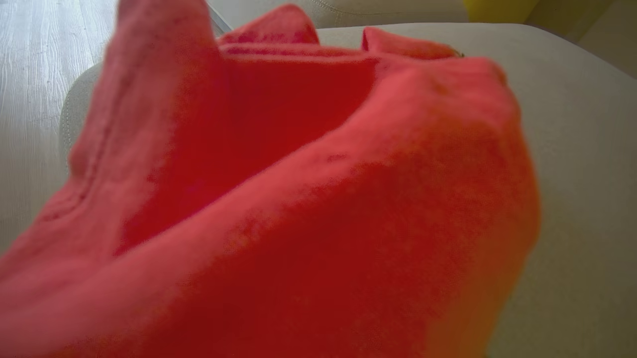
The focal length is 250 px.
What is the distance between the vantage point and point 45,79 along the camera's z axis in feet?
2.35

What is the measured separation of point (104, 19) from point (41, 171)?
0.82 m

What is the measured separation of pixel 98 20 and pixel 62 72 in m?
0.40

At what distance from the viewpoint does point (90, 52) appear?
0.82m

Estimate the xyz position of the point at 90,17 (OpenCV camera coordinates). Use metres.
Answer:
(-0.941, -0.668, 0.973)

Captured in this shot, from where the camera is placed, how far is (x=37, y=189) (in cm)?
50.4

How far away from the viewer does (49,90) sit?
2.257 ft

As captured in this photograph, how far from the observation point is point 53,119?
62.6 cm

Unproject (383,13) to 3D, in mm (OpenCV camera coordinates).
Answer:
(142, -352, 517)

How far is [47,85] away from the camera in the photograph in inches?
27.50

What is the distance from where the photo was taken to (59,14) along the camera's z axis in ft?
3.15

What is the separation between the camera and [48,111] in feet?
2.10

